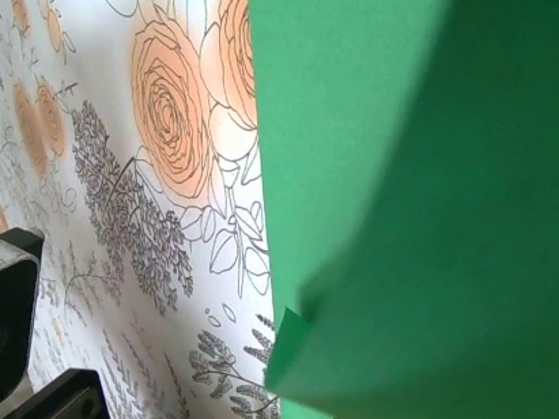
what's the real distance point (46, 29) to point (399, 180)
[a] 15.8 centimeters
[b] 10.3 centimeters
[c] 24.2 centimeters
[a] 15.8 centimeters

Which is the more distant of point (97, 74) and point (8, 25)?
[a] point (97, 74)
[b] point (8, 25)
[b] point (8, 25)

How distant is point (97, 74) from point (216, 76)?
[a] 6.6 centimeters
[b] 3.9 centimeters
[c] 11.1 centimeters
[a] 6.6 centimeters

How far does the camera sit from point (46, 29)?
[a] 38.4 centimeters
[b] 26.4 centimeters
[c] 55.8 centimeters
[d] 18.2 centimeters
[d] 18.2 centimeters

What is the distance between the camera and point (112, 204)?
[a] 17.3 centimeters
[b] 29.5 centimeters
[a] 17.3 centimeters

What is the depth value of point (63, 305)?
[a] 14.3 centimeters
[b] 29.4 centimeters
[b] 29.4 centimeters

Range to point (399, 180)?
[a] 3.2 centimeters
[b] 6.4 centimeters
[b] 6.4 centimeters

